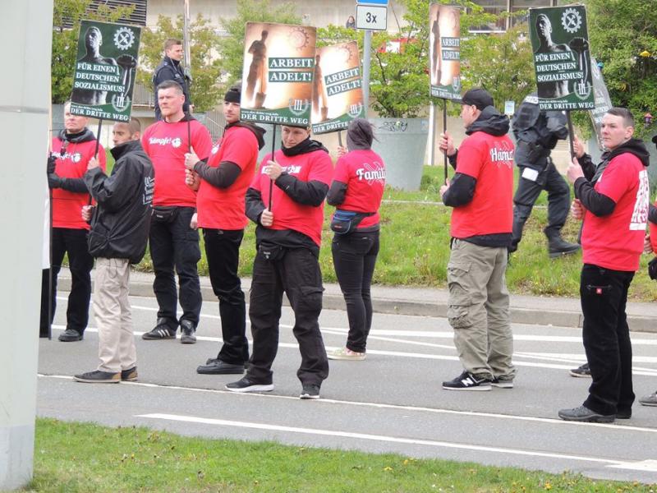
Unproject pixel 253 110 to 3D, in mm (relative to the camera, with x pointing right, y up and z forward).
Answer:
(-554, 1002, 9188)

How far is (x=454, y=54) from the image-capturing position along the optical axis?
10.5 m

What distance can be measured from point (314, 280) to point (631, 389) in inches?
91.2

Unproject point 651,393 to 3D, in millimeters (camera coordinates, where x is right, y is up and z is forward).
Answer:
(2497, -1133, 9633)

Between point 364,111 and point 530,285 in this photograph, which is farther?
point 530,285

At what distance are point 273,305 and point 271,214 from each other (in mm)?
665

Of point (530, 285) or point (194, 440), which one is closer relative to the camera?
point (194, 440)

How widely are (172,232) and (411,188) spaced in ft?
33.2

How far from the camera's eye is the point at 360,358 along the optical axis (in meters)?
10.9

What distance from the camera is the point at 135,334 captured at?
12.0 m

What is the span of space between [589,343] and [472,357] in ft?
4.19

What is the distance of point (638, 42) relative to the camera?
17797 mm

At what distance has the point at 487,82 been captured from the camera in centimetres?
3806

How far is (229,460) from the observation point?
21.3 ft

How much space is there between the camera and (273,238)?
883cm

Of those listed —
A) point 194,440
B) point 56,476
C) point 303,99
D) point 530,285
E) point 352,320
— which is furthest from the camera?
point 530,285

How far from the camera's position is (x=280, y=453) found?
22.1ft

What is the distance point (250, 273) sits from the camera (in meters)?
16.1

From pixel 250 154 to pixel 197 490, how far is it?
4.37 metres

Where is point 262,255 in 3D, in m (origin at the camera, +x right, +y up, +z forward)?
(-0.47, -0.06, 8.91)

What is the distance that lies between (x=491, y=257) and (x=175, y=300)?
3.54m

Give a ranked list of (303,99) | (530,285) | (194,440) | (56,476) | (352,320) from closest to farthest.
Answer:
(56,476) < (194,440) < (303,99) < (352,320) < (530,285)
